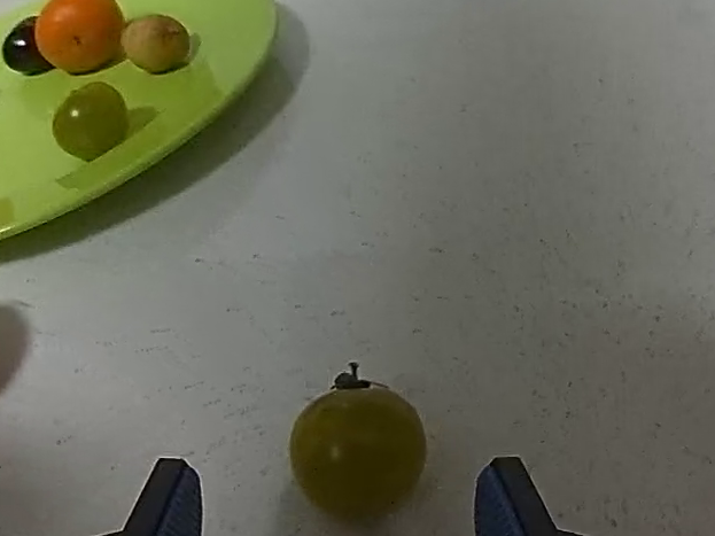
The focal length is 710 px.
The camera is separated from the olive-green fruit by 13 cm.
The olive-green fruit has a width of 3 cm.
